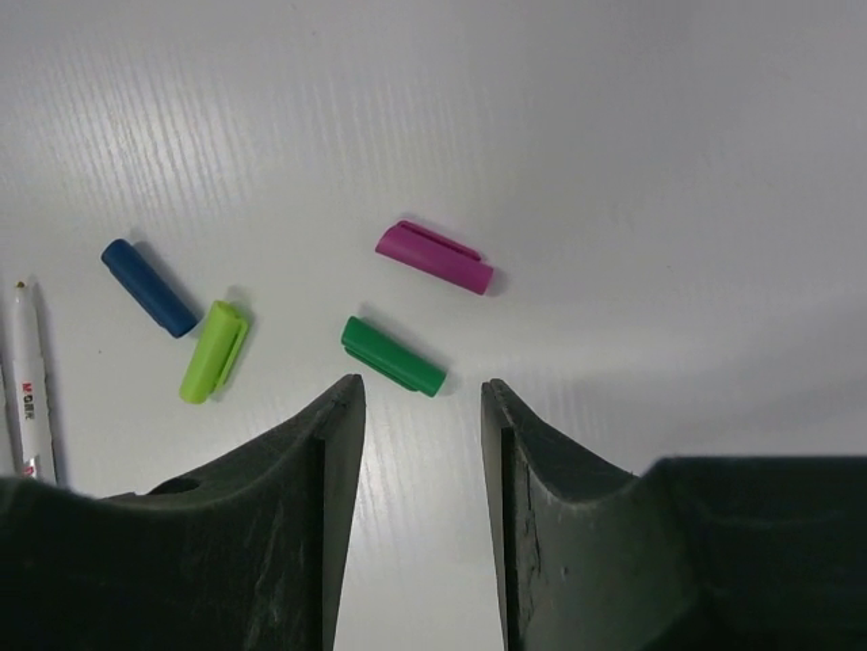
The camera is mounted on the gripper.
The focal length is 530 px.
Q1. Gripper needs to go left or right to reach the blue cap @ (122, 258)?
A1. left

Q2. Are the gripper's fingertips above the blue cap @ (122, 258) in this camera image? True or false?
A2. false

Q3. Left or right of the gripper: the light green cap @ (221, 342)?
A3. left

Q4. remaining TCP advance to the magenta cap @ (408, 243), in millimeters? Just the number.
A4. 59

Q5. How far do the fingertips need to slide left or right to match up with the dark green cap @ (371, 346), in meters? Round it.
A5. 0.02 left

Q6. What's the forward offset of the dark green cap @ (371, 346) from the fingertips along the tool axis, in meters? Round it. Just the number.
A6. 0.04

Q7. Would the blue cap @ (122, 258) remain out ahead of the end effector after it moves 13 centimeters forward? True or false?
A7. false

